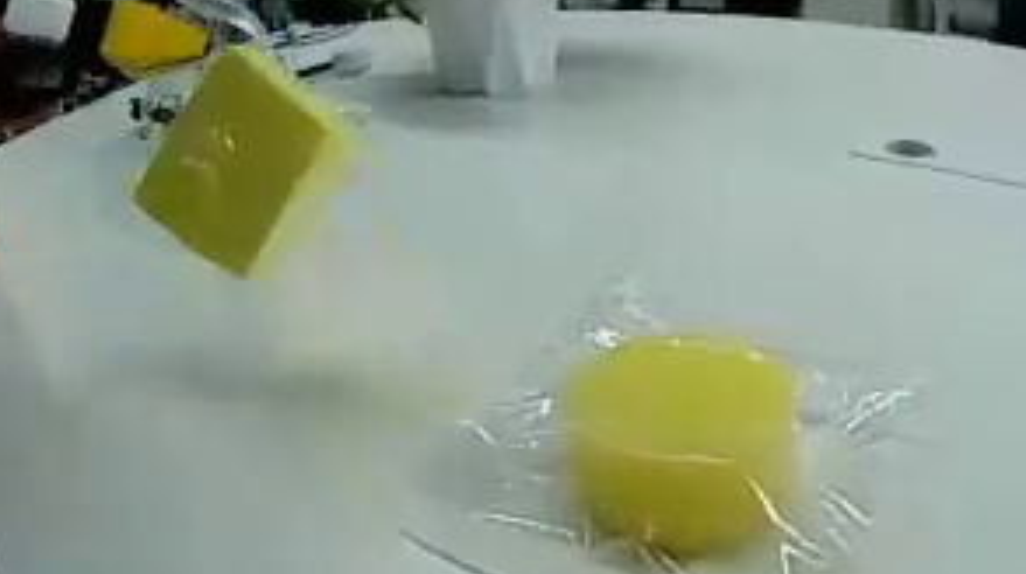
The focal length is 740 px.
Would the yellow block at (677, 435) be too wide to fit between fingers spread 1.9 in apart? Return a boolean.
=> True
Which way sideways should the yellow block at (677, 435) move so that it sits halfway across the photo horizontally?
=> Left
